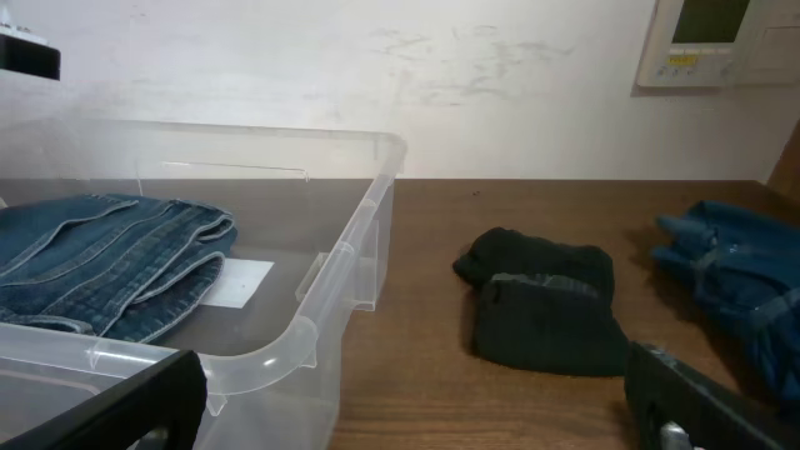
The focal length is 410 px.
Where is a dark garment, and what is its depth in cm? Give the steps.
Position in the image: (506, 251)
Edges: (464, 255), (612, 272)
Size in the image = sqrt((612 - 464)^2 + (272 - 255)^2) = 149 px
Actual size ≈ 13.7 cm
Distance = focal length * actual size / size in the image = 410 * 13.7 / 149 = 37.7 cm
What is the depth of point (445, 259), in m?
0.439
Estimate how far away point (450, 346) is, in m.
0.327
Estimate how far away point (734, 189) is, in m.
0.605
